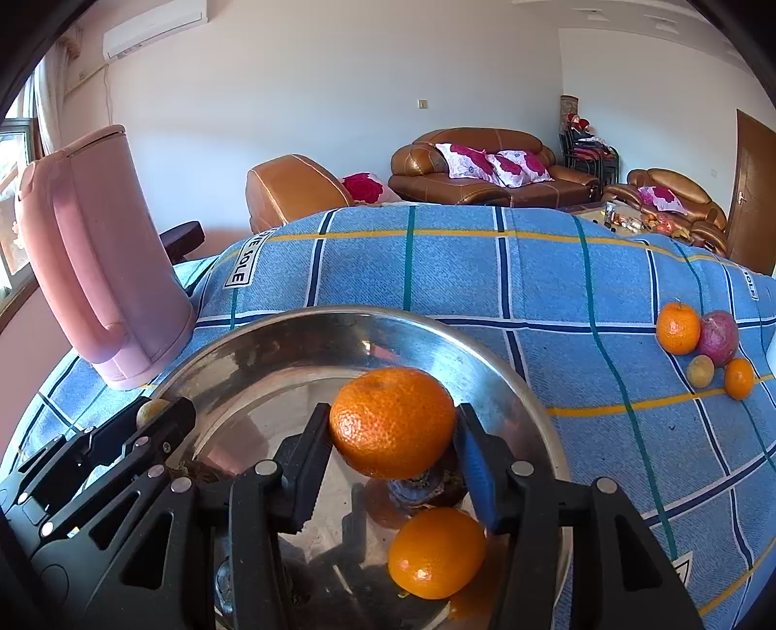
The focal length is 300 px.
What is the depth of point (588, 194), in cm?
232.7
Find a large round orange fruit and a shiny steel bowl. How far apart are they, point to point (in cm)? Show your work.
Large round orange fruit: at (392, 420), depth ≈ 9.1 cm
Shiny steel bowl: at (254, 388), depth ≈ 18.4 cm
Offset across the image ≈ 9.3 cm
Depth offset = 18.4 - 9.1 = 9.3 cm
Distance = sqrt(offset across the image^2 + depth offset^2) = sqrt(9.3^2 + 9.3^2) = 13.2 cm
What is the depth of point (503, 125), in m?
2.498
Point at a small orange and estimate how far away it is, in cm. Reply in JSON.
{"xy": [437, 552], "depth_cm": 8.5}
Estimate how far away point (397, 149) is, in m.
2.214
